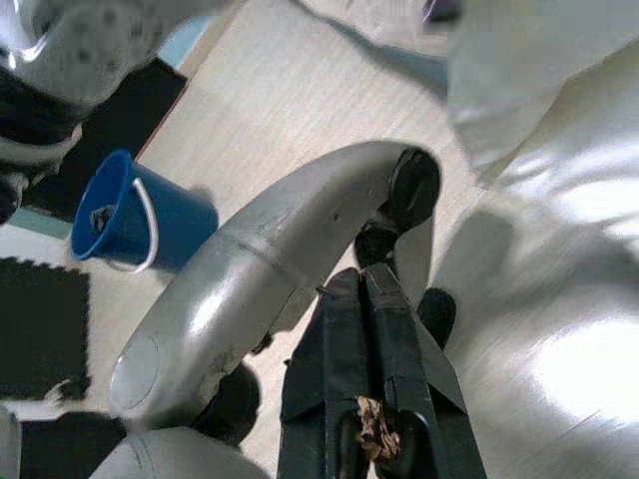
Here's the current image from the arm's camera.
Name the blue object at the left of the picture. a bucket
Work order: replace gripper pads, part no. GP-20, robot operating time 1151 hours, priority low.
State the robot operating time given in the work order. 1151 hours
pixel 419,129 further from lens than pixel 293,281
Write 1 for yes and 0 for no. 1
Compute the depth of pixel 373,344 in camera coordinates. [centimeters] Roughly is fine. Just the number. 7
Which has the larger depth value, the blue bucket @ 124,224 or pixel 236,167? pixel 236,167
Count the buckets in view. one
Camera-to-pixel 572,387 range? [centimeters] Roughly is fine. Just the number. 54
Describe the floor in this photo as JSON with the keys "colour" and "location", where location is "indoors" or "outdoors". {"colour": "light beige", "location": "indoors"}
